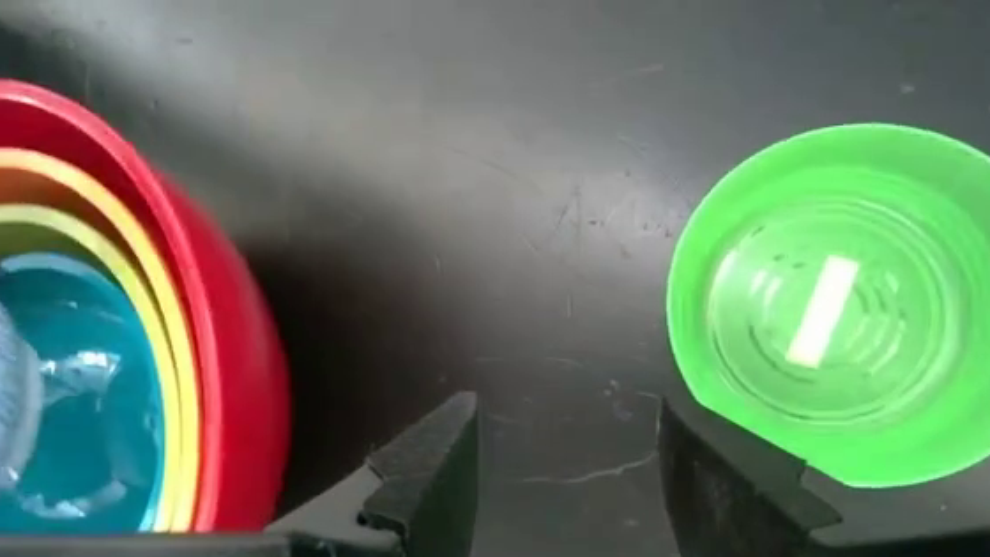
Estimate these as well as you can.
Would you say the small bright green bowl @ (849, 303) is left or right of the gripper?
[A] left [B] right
B
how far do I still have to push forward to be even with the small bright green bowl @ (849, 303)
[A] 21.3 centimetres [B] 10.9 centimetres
B
